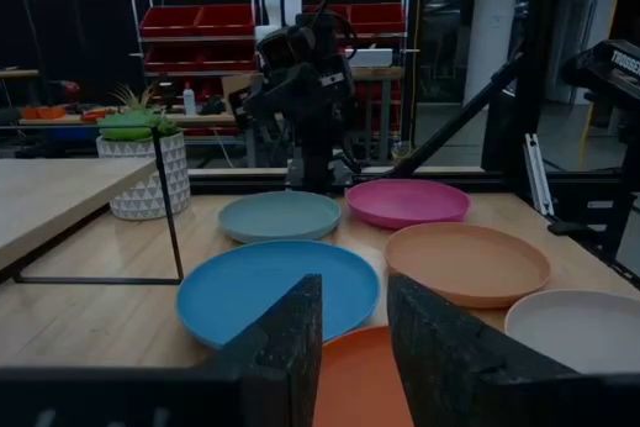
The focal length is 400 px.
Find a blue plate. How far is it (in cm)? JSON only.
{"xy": [236, 285], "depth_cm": 43.5}
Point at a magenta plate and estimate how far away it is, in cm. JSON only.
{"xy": [393, 203], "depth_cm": 67.6}
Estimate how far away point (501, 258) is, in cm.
49.2
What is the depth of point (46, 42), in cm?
341.9
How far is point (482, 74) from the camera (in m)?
4.111
